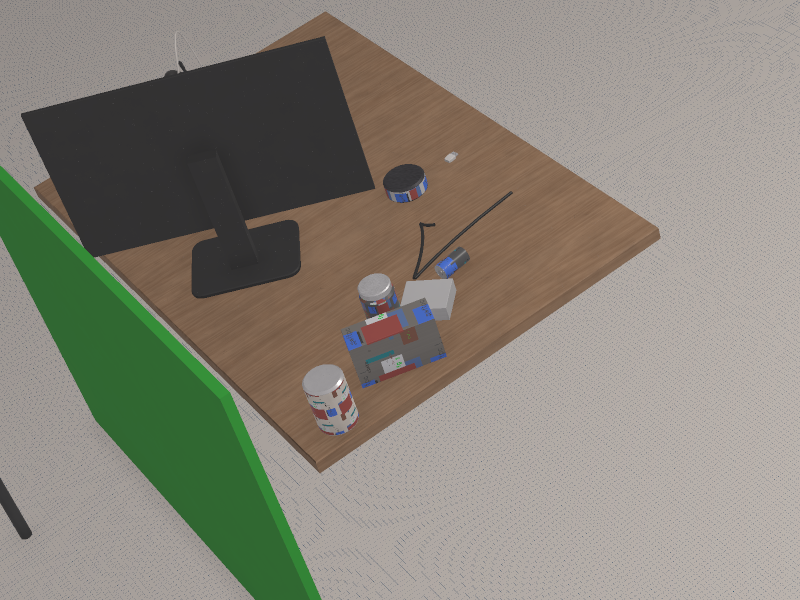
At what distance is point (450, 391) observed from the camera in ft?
13.983

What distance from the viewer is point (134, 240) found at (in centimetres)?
365.8

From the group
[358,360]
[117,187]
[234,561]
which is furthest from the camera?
[234,561]

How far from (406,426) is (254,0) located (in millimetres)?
1941

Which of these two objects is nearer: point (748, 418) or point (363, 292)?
point (363, 292)

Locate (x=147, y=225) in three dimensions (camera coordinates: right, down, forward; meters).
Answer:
(-0.485, -0.143, 3.637)

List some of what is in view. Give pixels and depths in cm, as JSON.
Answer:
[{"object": "box", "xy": [394, 342], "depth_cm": 332.1}]

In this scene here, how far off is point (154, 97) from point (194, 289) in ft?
1.379

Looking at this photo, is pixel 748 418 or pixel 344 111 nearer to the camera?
pixel 344 111

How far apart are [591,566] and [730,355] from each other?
0.627m

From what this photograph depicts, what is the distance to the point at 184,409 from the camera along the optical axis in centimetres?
338.8

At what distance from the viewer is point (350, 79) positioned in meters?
4.082

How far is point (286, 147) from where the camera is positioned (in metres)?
3.538

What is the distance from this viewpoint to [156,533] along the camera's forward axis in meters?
4.167

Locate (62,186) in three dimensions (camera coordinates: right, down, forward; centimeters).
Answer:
(-63.4, -21.3, 356.1)

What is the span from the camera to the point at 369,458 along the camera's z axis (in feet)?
13.687

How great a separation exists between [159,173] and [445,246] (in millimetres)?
556

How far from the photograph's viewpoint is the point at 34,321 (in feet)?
15.819
